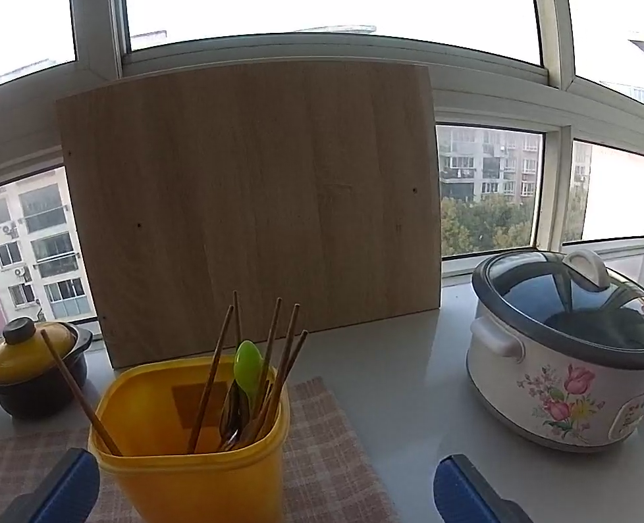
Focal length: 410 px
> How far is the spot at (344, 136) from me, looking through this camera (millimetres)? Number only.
574
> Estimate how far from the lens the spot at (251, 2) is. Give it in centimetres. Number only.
57.1
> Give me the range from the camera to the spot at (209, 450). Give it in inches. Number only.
13.4
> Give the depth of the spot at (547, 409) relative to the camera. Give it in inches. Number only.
13.6
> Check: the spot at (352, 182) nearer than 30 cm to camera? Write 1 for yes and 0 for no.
0
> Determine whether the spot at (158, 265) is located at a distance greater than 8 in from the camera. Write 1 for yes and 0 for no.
1
